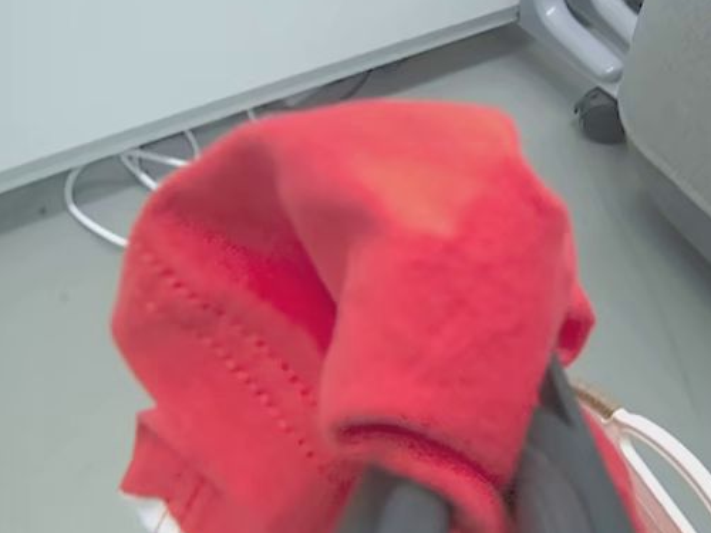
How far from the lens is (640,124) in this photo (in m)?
0.554

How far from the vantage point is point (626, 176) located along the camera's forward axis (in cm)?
70.7

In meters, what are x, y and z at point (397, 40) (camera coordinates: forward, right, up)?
(0.749, 0.046, 0.242)

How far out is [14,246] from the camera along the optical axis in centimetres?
72.7

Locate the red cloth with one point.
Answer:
[357,263]

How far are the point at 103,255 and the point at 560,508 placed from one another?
2.269 ft

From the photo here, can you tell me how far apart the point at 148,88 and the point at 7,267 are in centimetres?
21.3

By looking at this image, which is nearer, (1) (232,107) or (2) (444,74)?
(1) (232,107)

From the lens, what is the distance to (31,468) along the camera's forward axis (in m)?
0.577

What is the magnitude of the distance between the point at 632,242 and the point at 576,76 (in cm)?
27.2

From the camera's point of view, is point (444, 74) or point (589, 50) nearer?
point (589, 50)

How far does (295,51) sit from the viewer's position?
708 mm

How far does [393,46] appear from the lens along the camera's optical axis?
753 millimetres

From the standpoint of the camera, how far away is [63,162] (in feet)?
2.261

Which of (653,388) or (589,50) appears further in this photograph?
(589,50)

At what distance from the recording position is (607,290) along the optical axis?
0.618 meters

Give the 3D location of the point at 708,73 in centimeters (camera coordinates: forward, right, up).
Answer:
(45.5, 24.9, 13.9)

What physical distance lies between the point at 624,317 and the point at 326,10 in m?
0.410
